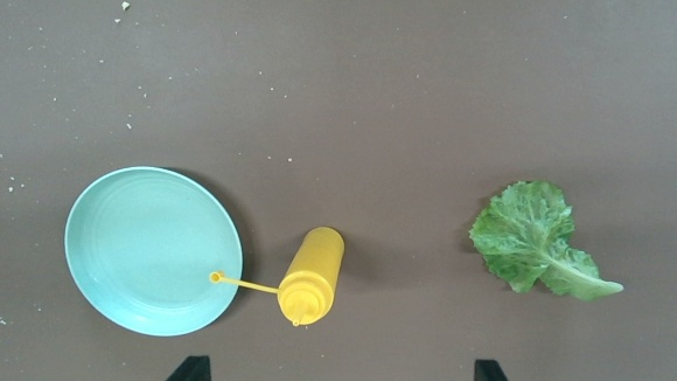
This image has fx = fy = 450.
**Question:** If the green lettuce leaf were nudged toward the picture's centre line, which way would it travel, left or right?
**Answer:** Left

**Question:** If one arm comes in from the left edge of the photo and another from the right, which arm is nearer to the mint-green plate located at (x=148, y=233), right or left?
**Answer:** Left

